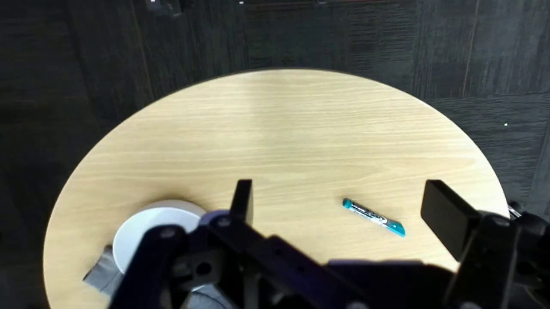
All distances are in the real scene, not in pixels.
From the point at (223, 269) to the point at (478, 129) it is 5.2 feet.
The distance from the camera to the point at (534, 101) is 4.5 feet.
Weighing the point at (519, 80) against the point at (448, 183) for camera distance, the nearer is the point at (448, 183).
The range from the camera to the point at (478, 129) is 4.6 feet.
